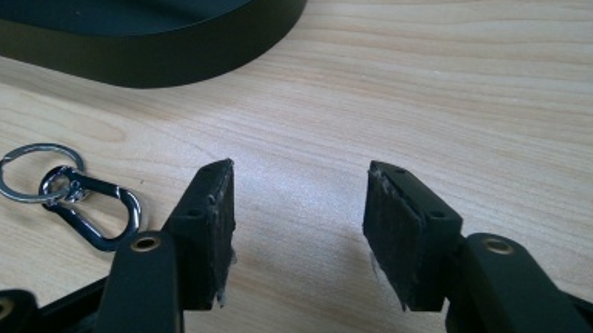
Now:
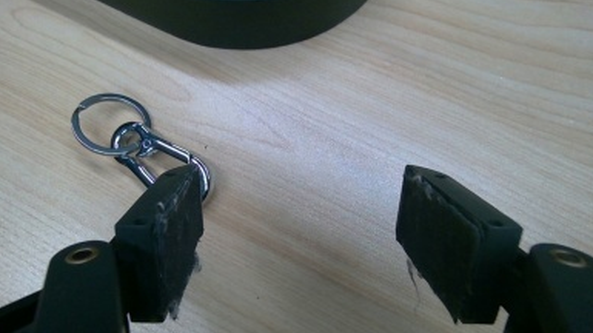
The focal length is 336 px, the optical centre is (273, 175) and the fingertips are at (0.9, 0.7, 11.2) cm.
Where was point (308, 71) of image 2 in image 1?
[243, 95]
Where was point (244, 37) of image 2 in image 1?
[174, 72]
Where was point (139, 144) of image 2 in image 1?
[69, 187]
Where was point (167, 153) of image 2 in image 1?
[102, 193]
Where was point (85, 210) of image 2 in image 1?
[10, 268]
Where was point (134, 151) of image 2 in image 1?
[64, 195]
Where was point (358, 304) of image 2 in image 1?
[322, 327]
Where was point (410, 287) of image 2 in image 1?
[379, 297]
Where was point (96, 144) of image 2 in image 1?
[21, 193]
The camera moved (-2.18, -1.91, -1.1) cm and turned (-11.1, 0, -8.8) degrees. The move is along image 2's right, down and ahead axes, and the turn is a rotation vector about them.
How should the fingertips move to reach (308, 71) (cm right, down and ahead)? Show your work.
Match in image 1: (243, 95)
Lens distortion: small
Corrected for the turn = (243, 95) rotated by (11.1, 0, 8.8) degrees = (260, 18)
Shift in y = 18 - 71 = -53 px
Pixels from centre = 18 - 175 = -157 px
Depth = (focal length * move down - pixels from centre * move ahead) / shift = (336 * (-1.91) - (-157) * (-1.1)) / (-53) = (-641.76 - 172.7) / (-53) = -814.46 / (-53) = 15.4 cm
Right of the camera = (x - centre x) * depth / focal length = (308 - 273) * 15.4 / 336 = 1.6 cm
Down from the camera = (y - centre y) * depth / focal length = (71 - 175) * 15.4 / 336 = -4.8 cm
Offset = (right, down, depth) - fingertips = (1.6, -4.8, 15.4) - (0.9, 0.7, 11.2) = (0.7, -5.5, 4.2) cm
Would the fingertips close on that exact spot? no
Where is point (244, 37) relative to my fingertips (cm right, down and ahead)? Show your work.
Match in image 1: (174, 72)
Lens distortion: small
Corrected for the turn = (174, 72) rotated by (11.1, 0, 8.8) degrees = (189, -20)
Shift in y = -20 - 37 = -57 px
Pixels from centre = -20 - 175 = -195 px
Depth = (focal length * move down - pixels from centre * move ahead) / shift = (336 * (-1.91) - (-195) * (-1.1)) / (-57) = (-641.76 - 214.5) / (-57) = -856.26 / (-57) = 15.0 cm
Right of the camera = (x - centre x) * depth / focal length = (244 - 273) * 15.0 / 336 = -1.3 cm
Down from the camera = (y - centre y) * depth / focal length = (37 - 175) * 15.0 / 336 = -6.2 cm
Offset = (right, down, depth) - fingertips = (-1.3, -6.2, 15.0) - (0.9, 0.7, 11.2) = (-2.2, -6.9, 3.8) cm
Would the fingertips close on that exact spot? no
